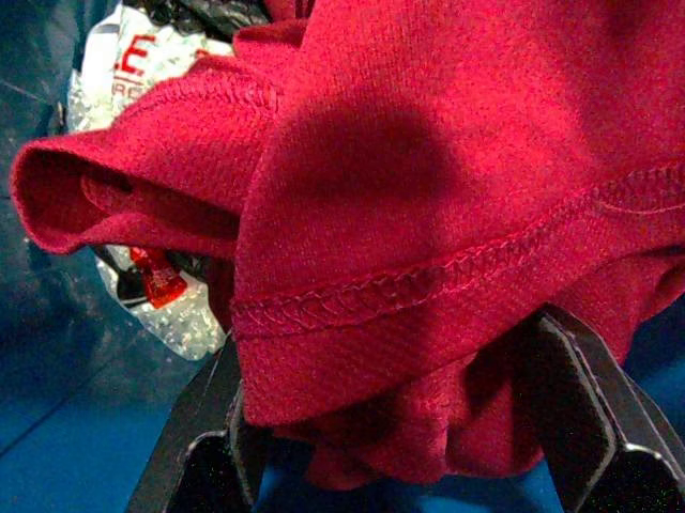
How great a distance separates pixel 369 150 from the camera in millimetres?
73

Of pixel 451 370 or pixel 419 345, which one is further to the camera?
pixel 451 370

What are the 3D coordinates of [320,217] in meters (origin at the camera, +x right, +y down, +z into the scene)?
(-0.004, -0.006, 0.072)

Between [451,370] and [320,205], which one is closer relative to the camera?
[320,205]

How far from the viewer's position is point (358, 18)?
70 millimetres

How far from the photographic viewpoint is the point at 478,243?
0.251ft

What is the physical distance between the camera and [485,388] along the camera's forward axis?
0.101m

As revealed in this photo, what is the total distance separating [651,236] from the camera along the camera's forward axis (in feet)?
0.309

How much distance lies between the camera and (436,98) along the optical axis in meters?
0.075

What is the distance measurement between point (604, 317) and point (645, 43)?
5.9 centimetres

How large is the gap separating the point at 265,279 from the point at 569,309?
0.070m

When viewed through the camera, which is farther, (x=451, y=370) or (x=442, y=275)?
(x=451, y=370)

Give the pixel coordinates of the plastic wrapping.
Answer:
(124, 70)

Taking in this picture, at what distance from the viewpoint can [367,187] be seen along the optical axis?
74mm

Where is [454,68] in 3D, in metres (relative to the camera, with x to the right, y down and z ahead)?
(0.019, -0.033, 0.076)

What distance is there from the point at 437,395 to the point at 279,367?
4.4cm

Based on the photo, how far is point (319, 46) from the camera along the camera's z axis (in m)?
0.070

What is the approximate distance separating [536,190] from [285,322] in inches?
2.15
